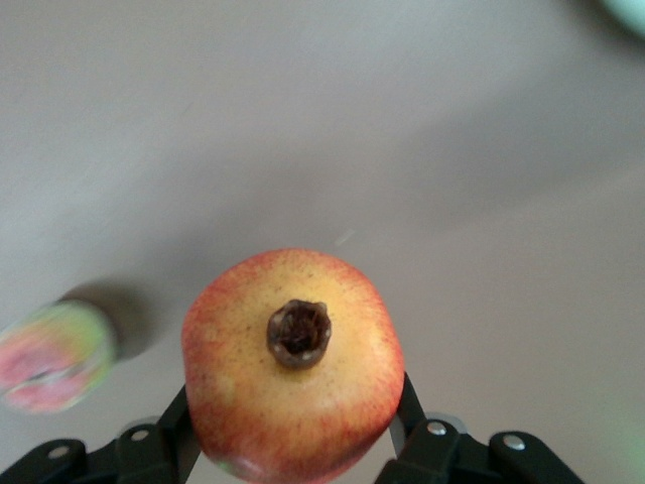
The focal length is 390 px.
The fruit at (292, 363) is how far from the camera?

Somewhere near 107 millimeters.

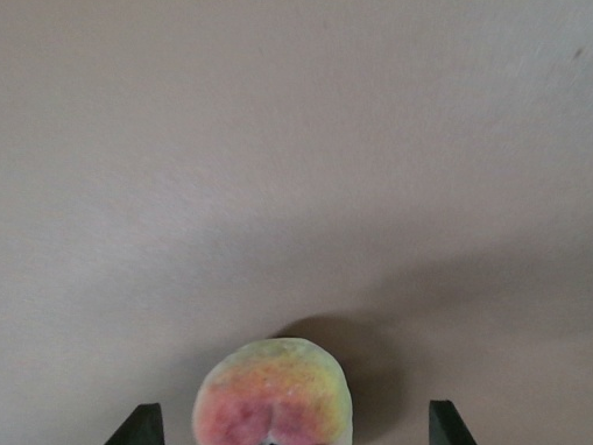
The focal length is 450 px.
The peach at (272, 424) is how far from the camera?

Somewhere near 189 millimeters.

